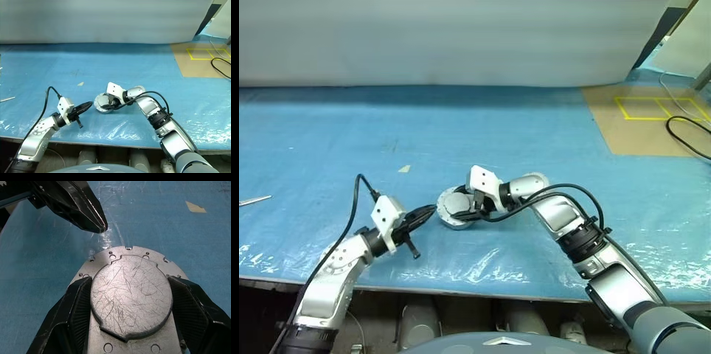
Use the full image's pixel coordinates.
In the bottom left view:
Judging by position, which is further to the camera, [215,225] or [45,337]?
[215,225]

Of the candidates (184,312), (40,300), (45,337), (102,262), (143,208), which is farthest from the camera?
(143,208)

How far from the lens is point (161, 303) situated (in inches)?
3.28

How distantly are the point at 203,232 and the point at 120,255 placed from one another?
145 millimetres

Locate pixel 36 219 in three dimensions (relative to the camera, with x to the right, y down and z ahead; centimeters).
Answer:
(-11.9, -7.5, 21.5)

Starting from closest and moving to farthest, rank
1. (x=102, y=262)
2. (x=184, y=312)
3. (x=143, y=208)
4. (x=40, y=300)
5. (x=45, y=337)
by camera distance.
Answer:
(x=45, y=337), (x=184, y=312), (x=102, y=262), (x=40, y=300), (x=143, y=208)

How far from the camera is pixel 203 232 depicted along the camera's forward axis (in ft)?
0.629

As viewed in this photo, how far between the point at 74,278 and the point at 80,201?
0.168 ft

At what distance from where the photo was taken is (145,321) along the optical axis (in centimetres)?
7.7

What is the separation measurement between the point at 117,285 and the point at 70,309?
0.035 meters

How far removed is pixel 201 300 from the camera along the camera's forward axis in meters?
0.067

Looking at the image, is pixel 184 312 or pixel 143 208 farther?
pixel 143 208

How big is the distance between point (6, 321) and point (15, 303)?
17mm

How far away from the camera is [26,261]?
0.170 m

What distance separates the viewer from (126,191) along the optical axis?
0.253 m

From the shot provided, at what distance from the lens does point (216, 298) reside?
141 millimetres

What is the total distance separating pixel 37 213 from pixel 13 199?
122 millimetres

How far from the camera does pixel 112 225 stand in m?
0.202

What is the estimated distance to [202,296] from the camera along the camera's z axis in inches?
2.74

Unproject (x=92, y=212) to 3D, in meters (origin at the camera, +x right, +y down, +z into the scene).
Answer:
(-0.014, -0.035, 0.089)

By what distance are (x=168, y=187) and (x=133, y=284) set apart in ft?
0.820

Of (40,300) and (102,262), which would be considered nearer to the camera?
(102,262)

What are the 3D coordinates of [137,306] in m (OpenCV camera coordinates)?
(0.013, 0.022, 0.081)
